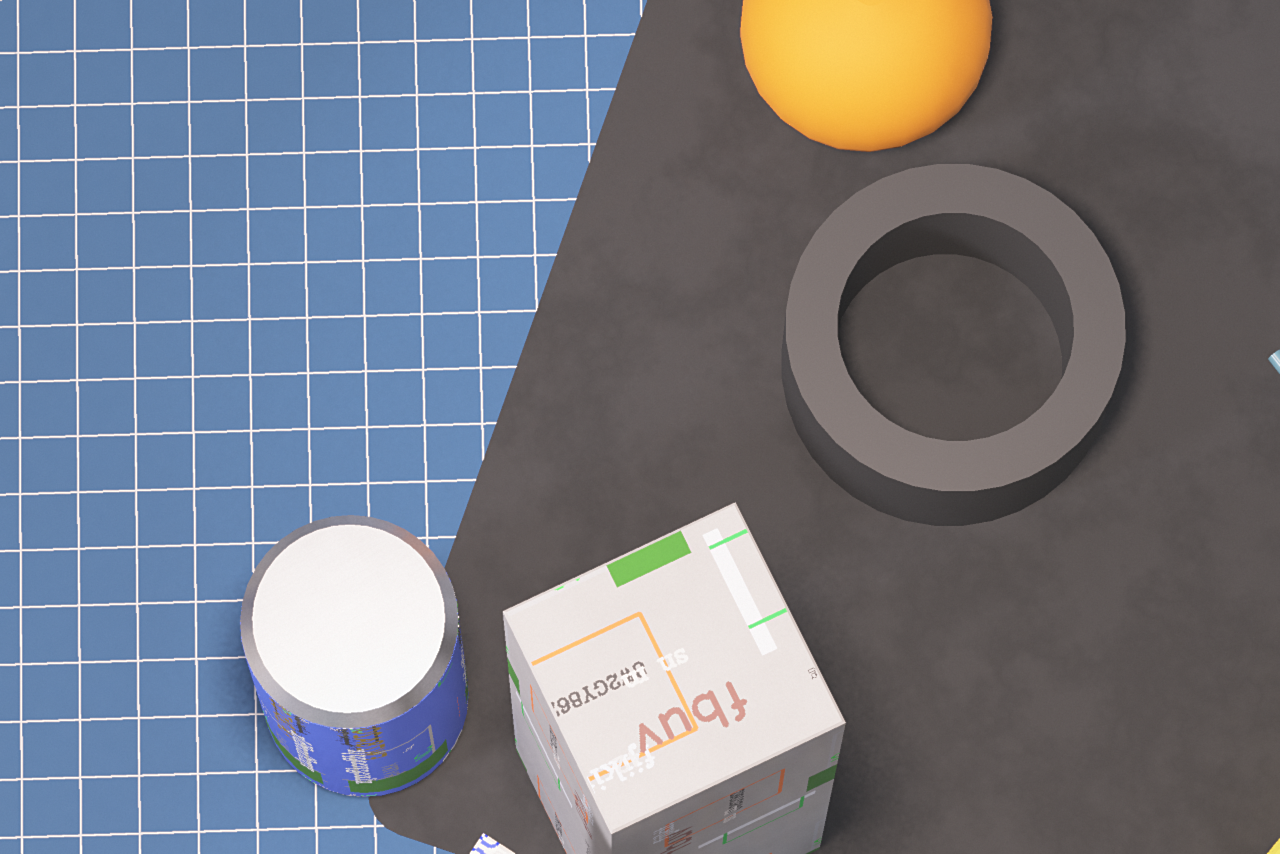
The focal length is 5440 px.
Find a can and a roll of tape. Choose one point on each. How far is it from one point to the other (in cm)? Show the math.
Can: at (356, 654), depth ≈ 163.8 cm
Roll of tape: at (1001, 238), depth ≈ 176.6 cm
Offset in the image plane ≈ 24.1 cm
Depth offset = 176.6 - 163.8 = 12.8 cm
Total distance = √(offset in the image plane² + depth offset²) = √(24.1² + 12.8²) = 27.3 cm
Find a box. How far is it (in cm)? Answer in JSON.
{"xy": [674, 702], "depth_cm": 154.6}
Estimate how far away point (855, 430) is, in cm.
173.2
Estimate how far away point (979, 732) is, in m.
1.757
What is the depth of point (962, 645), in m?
1.764
